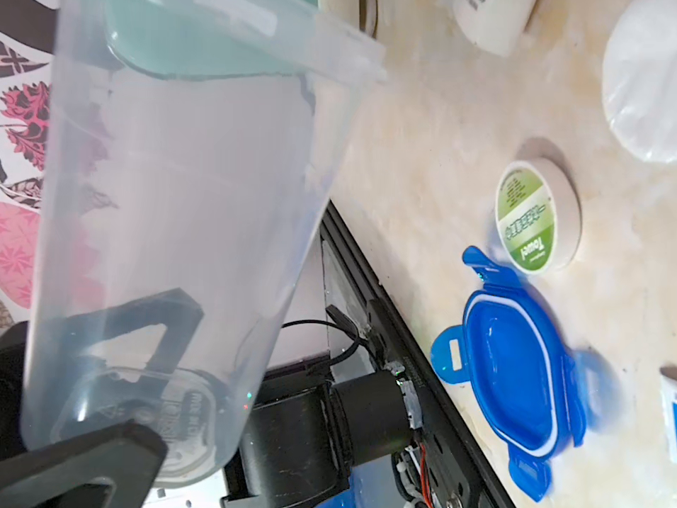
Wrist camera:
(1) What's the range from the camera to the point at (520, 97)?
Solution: 20.2 cm.
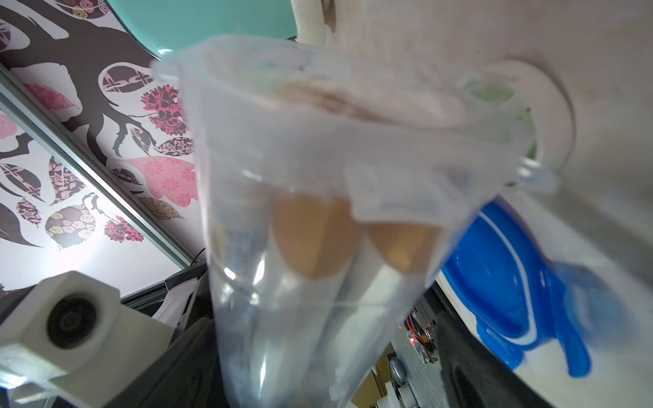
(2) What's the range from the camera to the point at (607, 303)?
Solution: 8.9 cm.
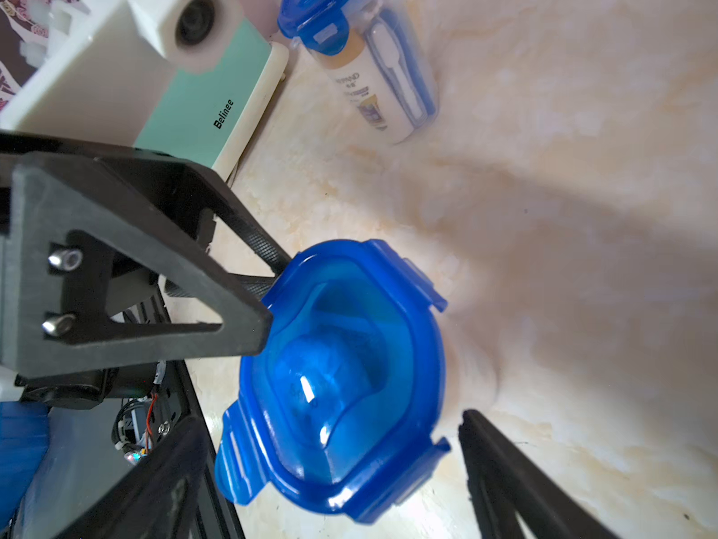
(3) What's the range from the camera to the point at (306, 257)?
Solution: 12.8 cm.
